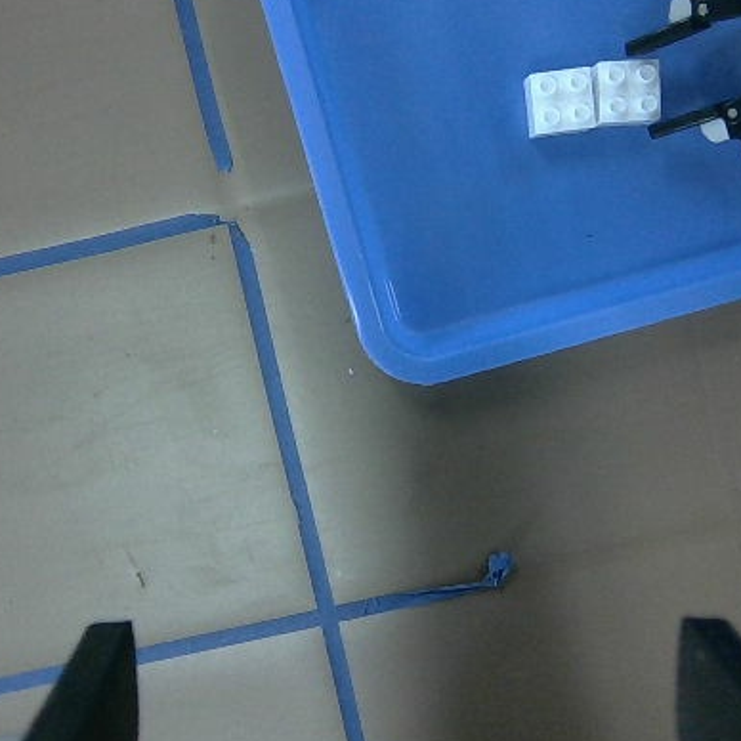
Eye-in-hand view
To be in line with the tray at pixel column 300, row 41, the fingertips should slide 37 mm to the left.
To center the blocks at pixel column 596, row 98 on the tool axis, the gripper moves 120 mm to the right and 135 mm up.
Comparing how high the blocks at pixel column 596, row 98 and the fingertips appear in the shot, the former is higher.
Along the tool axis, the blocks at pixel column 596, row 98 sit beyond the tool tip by 330 mm.
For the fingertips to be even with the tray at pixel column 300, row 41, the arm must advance 319 mm.
